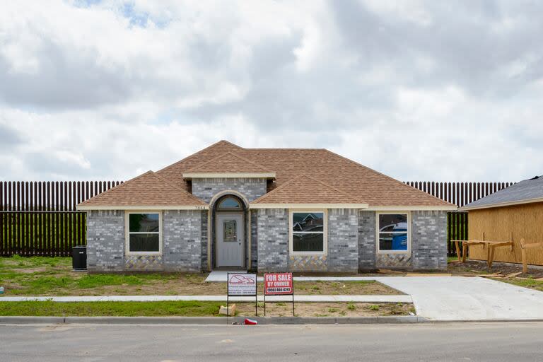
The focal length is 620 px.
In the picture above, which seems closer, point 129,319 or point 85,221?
point 129,319

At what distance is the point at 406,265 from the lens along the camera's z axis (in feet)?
81.0

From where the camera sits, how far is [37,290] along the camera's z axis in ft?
58.5

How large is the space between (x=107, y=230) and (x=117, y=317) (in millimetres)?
10677

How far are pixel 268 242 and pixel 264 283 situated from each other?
9195mm

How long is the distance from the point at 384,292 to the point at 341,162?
452 inches

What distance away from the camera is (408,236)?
81.1ft

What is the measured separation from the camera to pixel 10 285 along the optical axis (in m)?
18.9

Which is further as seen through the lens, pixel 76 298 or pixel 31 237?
pixel 31 237

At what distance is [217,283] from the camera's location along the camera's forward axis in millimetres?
19594

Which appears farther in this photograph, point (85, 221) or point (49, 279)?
point (85, 221)

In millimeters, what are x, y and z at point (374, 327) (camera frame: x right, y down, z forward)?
(2083, 2970, 12523)

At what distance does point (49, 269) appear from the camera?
1003 inches

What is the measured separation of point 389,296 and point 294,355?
7.30 metres

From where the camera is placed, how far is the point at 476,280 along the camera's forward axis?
2106cm

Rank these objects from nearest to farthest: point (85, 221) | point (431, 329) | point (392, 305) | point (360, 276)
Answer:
point (431, 329), point (392, 305), point (360, 276), point (85, 221)

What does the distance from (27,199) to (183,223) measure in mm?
13880

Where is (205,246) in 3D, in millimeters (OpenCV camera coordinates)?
(-2582, 2554, 24156)

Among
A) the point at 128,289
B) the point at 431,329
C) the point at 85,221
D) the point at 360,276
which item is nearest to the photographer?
the point at 431,329

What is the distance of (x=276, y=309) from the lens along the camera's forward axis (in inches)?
561

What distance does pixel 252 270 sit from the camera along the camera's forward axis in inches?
947

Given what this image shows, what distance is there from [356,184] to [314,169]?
216cm

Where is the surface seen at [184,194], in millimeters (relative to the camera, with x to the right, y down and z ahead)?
(-3290, 524, 23500)
